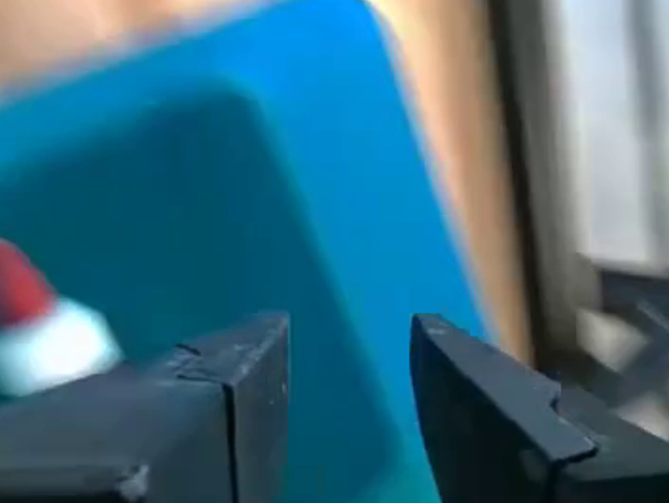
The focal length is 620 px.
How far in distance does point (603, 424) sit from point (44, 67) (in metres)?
0.163

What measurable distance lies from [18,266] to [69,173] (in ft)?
0.082

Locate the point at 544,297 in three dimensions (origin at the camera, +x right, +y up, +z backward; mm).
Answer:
(84, -18, -251)

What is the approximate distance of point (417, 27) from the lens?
0.733 feet

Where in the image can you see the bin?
(251, 211)

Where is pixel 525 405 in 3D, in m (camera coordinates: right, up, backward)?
(0.022, -0.017, -0.071)

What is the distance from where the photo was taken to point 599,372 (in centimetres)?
25.9

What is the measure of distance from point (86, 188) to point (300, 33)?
63mm

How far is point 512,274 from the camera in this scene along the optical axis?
10.07 inches

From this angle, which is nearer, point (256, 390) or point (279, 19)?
point (256, 390)

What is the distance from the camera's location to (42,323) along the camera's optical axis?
14.3 centimetres

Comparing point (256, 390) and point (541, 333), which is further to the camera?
point (541, 333)

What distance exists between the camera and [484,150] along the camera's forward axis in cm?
24.4

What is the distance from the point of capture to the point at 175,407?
62 mm

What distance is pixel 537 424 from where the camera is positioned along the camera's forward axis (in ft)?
0.219

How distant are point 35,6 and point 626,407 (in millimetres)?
248

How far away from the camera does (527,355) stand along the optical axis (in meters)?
0.263

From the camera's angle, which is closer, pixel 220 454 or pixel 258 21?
pixel 220 454
